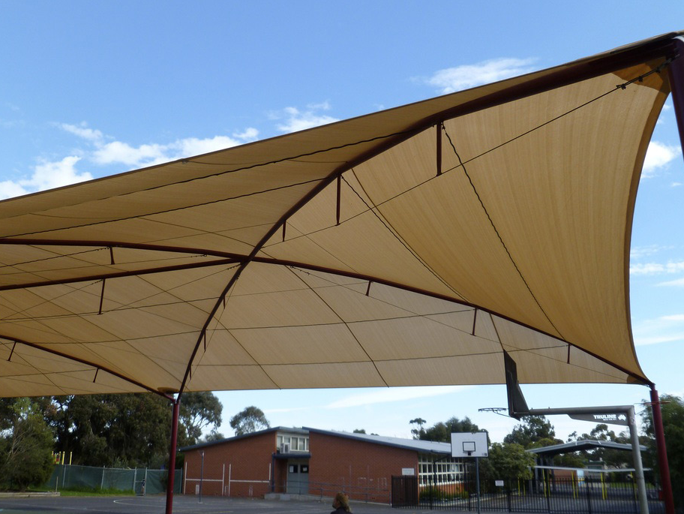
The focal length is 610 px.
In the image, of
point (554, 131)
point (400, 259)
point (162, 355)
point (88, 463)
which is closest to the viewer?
point (554, 131)

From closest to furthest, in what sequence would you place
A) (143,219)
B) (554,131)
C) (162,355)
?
1. (554,131)
2. (143,219)
3. (162,355)

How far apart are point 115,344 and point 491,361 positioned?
10.2 metres

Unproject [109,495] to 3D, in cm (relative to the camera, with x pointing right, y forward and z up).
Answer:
(-1708, 4477, -1754)

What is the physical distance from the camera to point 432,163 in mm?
7482

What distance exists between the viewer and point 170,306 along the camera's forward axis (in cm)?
1461

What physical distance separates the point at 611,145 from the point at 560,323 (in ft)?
19.0

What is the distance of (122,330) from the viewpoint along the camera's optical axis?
1584 cm

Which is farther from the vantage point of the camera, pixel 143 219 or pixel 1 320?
pixel 1 320

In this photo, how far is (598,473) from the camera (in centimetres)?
6223

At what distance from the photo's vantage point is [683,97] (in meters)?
3.94

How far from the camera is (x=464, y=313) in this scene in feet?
43.8

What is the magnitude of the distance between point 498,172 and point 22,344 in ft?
53.0

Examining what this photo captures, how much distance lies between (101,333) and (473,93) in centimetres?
1368

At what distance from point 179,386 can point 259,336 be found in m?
5.08

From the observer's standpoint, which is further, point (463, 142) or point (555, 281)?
point (555, 281)

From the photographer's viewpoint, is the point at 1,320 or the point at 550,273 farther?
the point at 1,320

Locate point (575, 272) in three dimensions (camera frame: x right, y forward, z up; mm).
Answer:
(3396, 8954, -228)

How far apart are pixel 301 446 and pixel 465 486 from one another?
1672cm

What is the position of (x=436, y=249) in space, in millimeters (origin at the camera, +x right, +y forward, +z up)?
(1505, 9804, 121)

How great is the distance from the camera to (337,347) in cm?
1615

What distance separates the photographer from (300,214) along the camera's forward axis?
9811 mm

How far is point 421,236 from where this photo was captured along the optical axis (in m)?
9.45
